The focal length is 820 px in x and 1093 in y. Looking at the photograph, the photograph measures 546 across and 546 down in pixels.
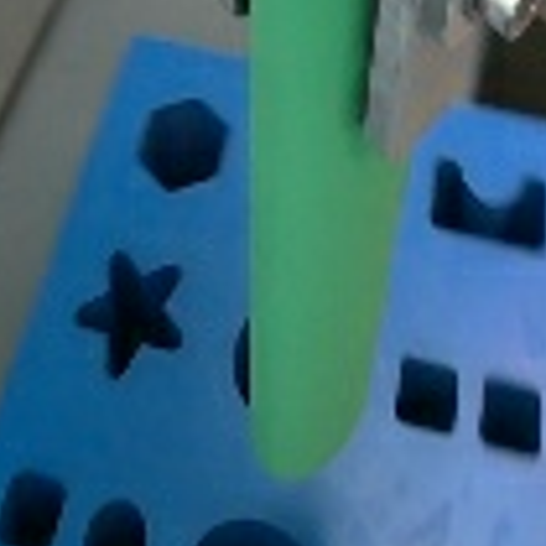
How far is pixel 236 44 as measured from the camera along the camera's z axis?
469 mm

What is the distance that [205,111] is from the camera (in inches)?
15.28

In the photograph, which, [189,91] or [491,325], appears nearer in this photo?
[491,325]

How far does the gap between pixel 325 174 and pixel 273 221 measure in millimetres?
20

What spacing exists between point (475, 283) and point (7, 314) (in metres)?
0.220

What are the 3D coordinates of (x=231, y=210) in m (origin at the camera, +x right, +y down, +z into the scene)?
(-0.018, -0.021, 0.360)

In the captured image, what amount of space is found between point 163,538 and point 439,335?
123mm

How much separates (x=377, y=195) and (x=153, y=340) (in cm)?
22.6

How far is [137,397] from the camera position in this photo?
0.323m

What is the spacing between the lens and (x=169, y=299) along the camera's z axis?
360mm

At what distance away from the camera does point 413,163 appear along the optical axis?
369 mm

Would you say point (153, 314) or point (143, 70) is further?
point (143, 70)

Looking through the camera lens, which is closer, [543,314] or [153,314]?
[543,314]

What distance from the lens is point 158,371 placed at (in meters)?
0.327

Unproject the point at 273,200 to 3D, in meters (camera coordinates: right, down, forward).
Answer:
(0.000, -0.011, 0.166)

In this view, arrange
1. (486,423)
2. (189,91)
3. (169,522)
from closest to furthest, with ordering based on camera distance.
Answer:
(169,522), (486,423), (189,91)

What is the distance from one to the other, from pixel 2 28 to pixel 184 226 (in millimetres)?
171

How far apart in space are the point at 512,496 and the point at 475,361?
0.043 metres

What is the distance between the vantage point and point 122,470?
0.311 meters

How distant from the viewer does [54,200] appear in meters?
0.424

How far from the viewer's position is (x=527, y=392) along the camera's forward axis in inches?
12.74

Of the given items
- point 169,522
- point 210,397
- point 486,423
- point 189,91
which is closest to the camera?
point 169,522

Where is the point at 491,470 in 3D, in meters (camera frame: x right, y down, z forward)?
(0.082, 0.055, 0.308)
